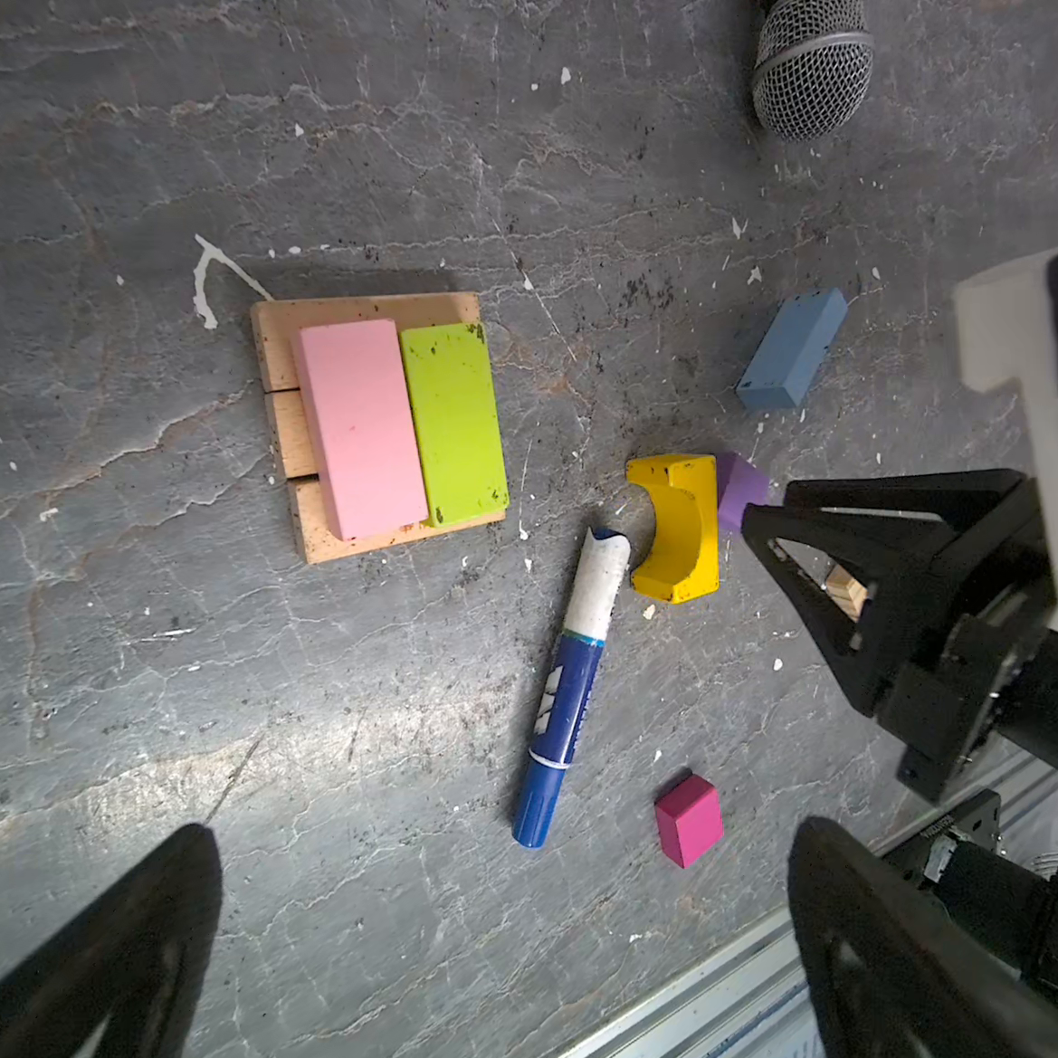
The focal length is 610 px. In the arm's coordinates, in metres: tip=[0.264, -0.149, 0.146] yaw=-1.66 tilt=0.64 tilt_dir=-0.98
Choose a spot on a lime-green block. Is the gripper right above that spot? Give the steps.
Lime-green block: at (445, 356)
Spot straight below the gripper: (300, 643)
Offset right in the picture ≈ 0.041 m
Offset up in the picture ≈ 0.091 m
Picture right, in the arm's axes = (cos(yaw), sin(yaw)) = (cos(-1.66), sin(-1.66)) = (-0.089, -0.996)
Picture up, in the arm's axes = (-sin(yaw), cos(yaw)) = (0.996, -0.089)
Move = offset right * picture right + offset up * picture up = 0.041 * (-0.089, -0.996) + 0.091 * (0.996, -0.089) = (0.087, -0.049) m
Target = tip + move = (0.264, -0.149) + (0.087, -0.049) = (0.351, -0.198) m
Distance to move = sqrt(0.087^2 + (-0.049)^2) = 0.100 m
Lined up (within 0.02 m)? 0.100 >= 0.02, so no
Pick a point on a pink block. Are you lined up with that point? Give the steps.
Pink block: at (348, 356)
Spot straight below the gripper: (300, 643)
Offset right in the picture ≈ 0.009 m
Offset up in the picture ≈ 0.088 m
Picture right, in the arm's axes = (cos(yaw), sin(yaw)) = (cos(-1.66), sin(-1.66)) = (-0.089, -0.996)
Picture up, in the arm's axes = (-sin(yaw), cos(yaw)) = (0.996, -0.089)
Move = offset right * picture right + offset up * picture up = 0.009 * (-0.089, -0.996) + 0.088 * (0.996, -0.089) = (0.087, -0.017) m
Target = tip + move = (0.264, -0.149) + (0.087, -0.017) = (0.351, -0.166) m
Distance to move = sqrt(0.087^2 + (-0.017)^2) = 0.089 m
Lined up (within 0.02 m)? 0.089 >= 0.02, so no
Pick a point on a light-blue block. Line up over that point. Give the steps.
Light-blue block: at (807, 322)
Spot straight below the gripper: (300, 643)
Offset right in the picture ≈ 0.240 m
Offset up in the picture ≈ 0.122 m
Picture right, in the arm's axes = (cos(yaw), sin(yaw)) = (cos(-1.66), sin(-1.66)) = (-0.089, -0.996)
Picture up, in the arm's axes = (-sin(yaw), cos(yaw)) = (0.996, -0.089)
Move = offset right * picture right + offset up * picture up = 0.240 * (-0.089, -0.996) + 0.122 * (0.996, -0.089) = (0.100, -0.250) m
Target = tip + move = (0.264, -0.149) + (0.100, -0.250) = (0.364, -0.399) m
Distance to move = sqrt(0.100^2 + (-0.250)^2) = 0.269 m
Lined up already (within 0.02 m)? 0.269 >= 0.02, so no
